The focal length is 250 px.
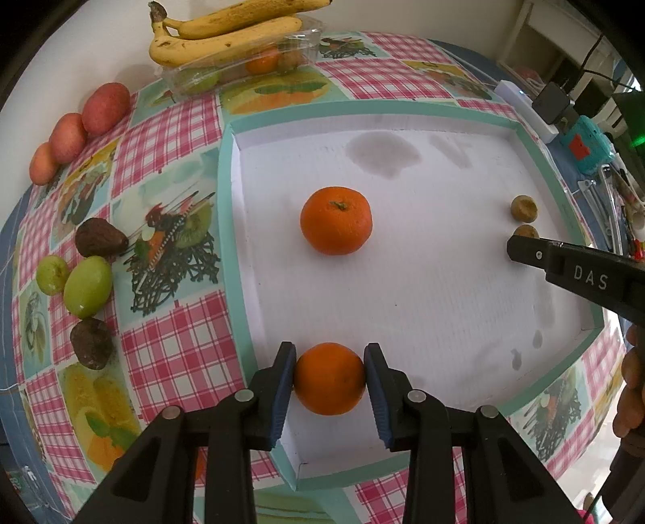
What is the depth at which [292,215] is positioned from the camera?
0.153 m

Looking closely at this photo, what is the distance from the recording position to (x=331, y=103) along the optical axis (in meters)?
0.146

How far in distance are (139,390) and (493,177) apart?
1.094 ft

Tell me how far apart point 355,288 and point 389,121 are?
0.469ft

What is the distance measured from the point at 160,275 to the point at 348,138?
0.173 m

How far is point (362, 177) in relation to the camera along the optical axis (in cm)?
16.2

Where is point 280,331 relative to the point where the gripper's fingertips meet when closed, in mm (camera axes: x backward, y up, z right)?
(-6, 7, -26)

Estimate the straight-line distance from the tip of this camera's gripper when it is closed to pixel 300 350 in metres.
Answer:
0.015

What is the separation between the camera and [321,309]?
0.141 meters

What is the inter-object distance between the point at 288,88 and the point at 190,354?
249mm

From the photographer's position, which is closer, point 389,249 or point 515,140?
point 389,249

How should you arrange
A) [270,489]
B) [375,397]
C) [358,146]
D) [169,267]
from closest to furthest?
[375,397] < [270,489] < [169,267] < [358,146]

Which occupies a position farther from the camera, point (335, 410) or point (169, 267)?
point (169, 267)

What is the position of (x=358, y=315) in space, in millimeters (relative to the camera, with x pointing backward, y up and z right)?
(-141, -19, 18)

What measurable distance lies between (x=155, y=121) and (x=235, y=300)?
24.9 centimetres

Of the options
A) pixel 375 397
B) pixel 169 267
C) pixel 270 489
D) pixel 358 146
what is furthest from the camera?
pixel 358 146

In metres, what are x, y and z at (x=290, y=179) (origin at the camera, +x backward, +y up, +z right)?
(-0.160, 0.072, -0.025)

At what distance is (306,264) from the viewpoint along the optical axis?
0.480ft

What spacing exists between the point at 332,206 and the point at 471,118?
0.612 ft

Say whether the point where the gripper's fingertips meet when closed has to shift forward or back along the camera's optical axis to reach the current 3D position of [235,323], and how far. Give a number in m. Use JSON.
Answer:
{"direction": "back", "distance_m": 0.021}

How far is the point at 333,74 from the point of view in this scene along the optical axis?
0.651ft

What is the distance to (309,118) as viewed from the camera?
0.507 feet

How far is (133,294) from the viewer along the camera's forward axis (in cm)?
14.1

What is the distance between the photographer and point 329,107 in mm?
148

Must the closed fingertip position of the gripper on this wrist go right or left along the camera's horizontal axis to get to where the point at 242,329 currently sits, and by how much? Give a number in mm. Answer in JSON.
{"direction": "left", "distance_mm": 41}

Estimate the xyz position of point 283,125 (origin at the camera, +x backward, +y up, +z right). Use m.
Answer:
(-0.154, 0.117, -0.032)

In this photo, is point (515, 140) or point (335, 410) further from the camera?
point (515, 140)
